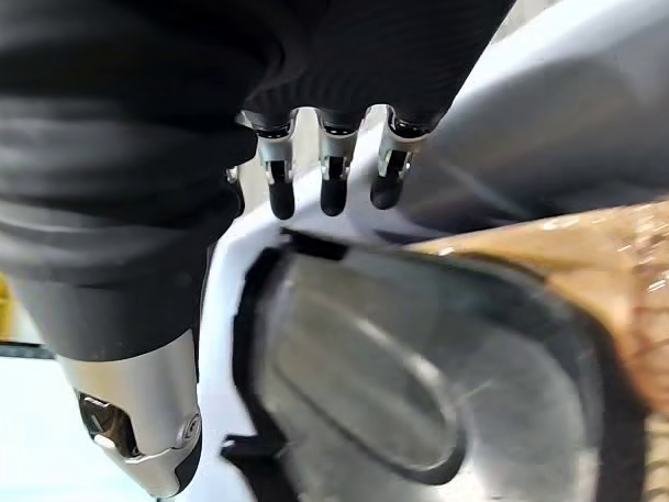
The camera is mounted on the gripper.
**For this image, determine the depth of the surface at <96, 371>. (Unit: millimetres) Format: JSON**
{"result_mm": 62}

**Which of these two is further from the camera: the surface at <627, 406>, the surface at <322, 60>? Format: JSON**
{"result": "surface at <627, 406>"}

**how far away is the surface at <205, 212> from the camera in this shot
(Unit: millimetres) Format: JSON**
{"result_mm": 60}

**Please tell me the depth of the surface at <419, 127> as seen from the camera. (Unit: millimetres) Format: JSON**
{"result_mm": 119}

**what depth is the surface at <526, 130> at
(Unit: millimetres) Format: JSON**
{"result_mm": 134}

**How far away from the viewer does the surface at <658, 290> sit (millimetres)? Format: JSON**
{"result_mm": 106}

